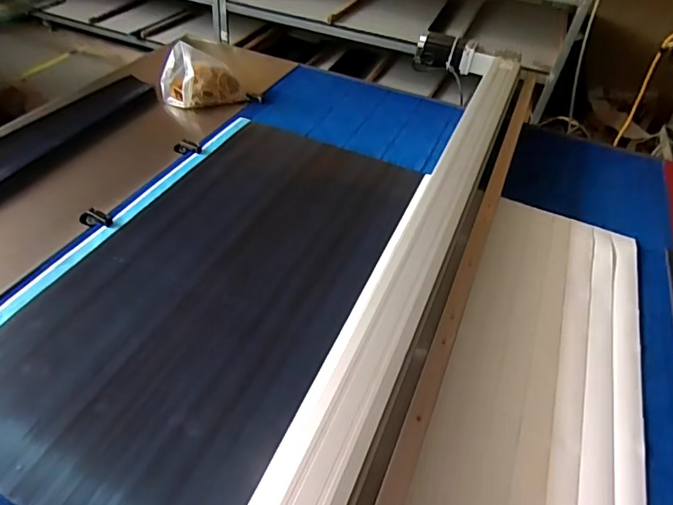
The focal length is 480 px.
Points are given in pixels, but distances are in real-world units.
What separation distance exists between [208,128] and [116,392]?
2.650 feet

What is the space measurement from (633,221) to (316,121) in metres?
0.757

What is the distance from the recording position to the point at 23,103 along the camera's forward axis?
1.791 meters

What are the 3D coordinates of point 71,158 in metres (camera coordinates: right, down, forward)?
(-0.590, -0.210, 1.032)

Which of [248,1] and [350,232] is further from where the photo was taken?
[248,1]

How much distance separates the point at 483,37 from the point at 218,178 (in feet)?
6.545

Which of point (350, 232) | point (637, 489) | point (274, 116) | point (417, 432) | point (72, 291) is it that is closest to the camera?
point (417, 432)

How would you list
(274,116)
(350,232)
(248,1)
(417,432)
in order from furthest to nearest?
(248,1) > (274,116) > (350,232) > (417,432)

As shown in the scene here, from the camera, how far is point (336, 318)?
0.781 metres

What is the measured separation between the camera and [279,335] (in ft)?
2.433

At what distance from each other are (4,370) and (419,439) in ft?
1.922

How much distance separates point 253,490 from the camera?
22.74 inches

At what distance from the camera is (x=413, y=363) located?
2.112 feet

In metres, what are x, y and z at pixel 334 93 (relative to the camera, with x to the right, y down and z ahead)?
(-0.006, -0.445, 1.330)

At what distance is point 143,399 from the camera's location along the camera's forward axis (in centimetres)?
64.8

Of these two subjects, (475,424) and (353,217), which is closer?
(475,424)

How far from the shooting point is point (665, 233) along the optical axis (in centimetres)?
103.0

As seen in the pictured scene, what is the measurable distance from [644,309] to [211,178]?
2.819ft

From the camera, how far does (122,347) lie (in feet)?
2.344

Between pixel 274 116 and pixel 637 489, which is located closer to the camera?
pixel 637 489

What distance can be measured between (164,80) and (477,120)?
788mm

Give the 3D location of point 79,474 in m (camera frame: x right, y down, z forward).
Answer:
(-0.319, 0.275, 0.576)

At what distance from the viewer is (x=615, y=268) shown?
0.934 metres
